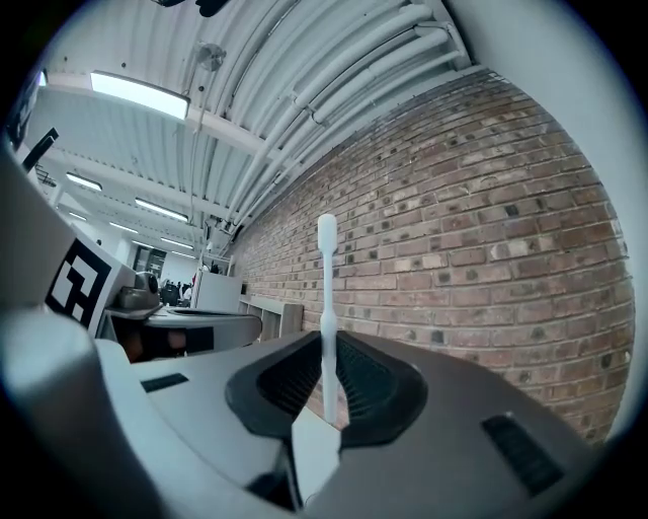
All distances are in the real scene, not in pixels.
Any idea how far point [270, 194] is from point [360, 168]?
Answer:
Roughly 132.3 cm.
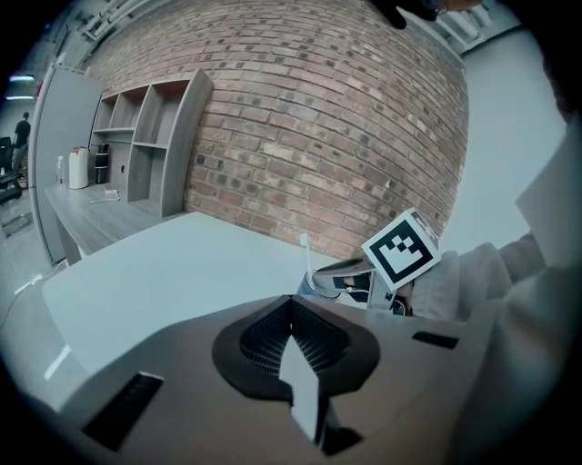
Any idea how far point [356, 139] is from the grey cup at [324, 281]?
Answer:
Roughly 53.7 cm.
